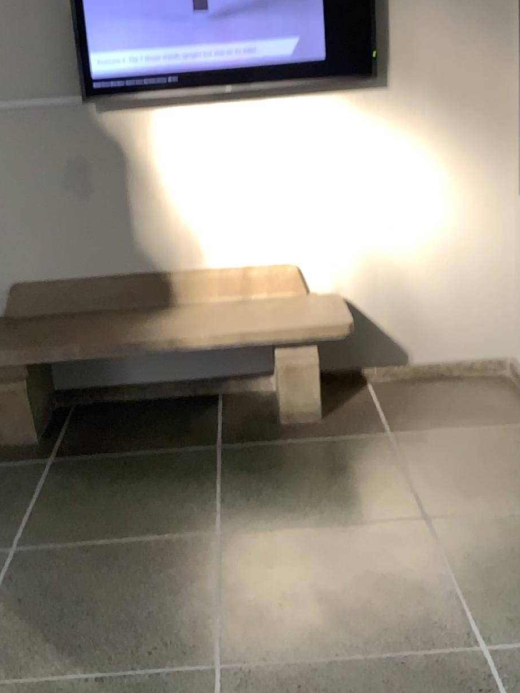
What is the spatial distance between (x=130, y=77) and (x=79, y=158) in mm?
436

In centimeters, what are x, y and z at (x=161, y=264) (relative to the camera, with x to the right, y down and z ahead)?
(-45, -37, 414)

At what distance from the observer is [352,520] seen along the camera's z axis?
3.09 meters

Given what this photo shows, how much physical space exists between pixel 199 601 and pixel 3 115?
91.6 inches

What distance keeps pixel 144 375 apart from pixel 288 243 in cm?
88

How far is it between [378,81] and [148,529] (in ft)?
6.93

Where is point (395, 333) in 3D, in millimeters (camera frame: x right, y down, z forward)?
(628, -64, 4288)

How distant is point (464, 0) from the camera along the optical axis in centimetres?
382

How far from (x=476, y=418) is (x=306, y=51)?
1.67 m

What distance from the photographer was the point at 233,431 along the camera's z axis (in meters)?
3.82

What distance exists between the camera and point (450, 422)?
379 centimetres

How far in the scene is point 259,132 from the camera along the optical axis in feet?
13.0

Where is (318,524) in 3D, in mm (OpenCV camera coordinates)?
(193, 586, 3078)

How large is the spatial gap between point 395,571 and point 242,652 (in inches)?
22.1

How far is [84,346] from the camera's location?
148 inches

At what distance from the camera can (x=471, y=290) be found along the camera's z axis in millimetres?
4235

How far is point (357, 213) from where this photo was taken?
409cm

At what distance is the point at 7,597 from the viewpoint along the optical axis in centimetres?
278
